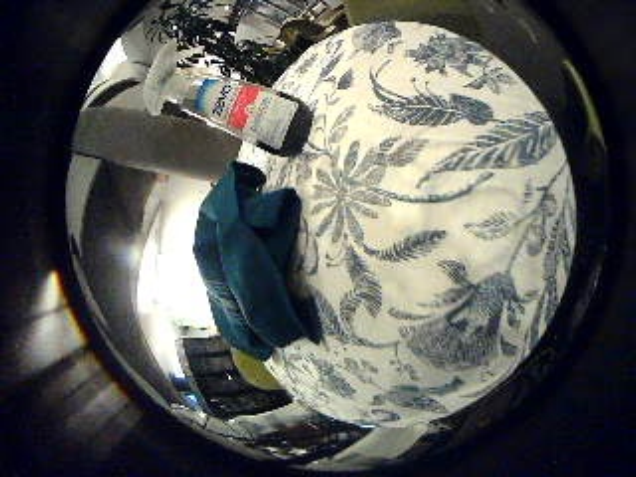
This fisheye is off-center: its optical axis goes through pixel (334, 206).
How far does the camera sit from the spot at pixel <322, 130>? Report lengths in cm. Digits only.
17.9
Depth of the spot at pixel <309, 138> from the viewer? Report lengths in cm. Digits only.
19.7
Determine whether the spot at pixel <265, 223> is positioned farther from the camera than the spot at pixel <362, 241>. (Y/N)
Y
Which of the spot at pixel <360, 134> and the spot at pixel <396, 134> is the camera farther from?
spot at pixel <360, 134>
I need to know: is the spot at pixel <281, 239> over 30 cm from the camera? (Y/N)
N
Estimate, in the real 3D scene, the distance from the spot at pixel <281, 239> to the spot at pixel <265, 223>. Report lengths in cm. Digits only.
3.3
